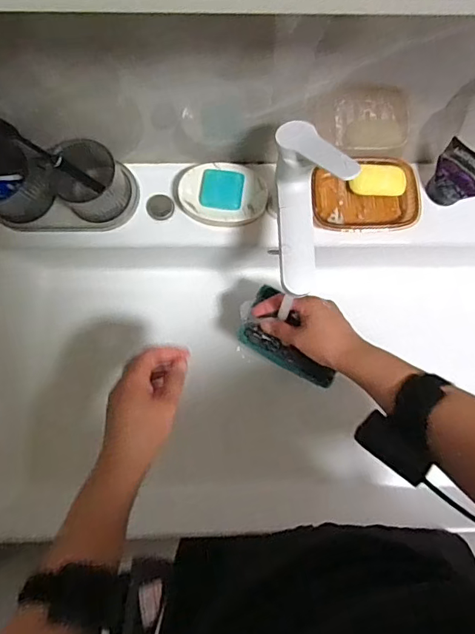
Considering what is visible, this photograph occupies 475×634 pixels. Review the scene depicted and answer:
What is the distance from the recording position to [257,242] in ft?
2.118

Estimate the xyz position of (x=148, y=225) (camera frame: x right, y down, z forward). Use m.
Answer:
(-0.121, -0.127, 0.655)

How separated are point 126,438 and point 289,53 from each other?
473 mm

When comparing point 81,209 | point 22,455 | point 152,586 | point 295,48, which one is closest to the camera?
point 152,586

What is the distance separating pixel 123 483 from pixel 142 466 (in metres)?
0.020

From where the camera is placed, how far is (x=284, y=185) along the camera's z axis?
20.94 inches

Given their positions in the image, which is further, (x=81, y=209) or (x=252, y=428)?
(x=252, y=428)

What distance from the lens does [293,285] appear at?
1.650ft

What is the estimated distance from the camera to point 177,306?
769mm

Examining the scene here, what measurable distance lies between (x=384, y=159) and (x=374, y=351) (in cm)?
27.1

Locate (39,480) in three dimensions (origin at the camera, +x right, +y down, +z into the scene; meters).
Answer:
(-0.269, 0.216, 0.713)

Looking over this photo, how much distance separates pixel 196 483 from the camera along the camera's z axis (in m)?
0.760

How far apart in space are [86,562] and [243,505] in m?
0.372

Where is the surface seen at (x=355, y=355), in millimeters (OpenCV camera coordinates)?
(129, 40, 533)

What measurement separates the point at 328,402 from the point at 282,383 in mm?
73

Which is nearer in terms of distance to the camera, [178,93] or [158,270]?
[178,93]

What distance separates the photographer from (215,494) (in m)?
0.762

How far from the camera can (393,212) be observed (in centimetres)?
64.3

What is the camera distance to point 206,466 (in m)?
0.762

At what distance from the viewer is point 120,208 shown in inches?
25.00

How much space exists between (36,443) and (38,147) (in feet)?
1.331

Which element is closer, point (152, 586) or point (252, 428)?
point (152, 586)

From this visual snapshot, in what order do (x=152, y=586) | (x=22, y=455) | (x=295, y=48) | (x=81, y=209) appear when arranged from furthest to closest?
(x=22, y=455) → (x=81, y=209) → (x=295, y=48) → (x=152, y=586)
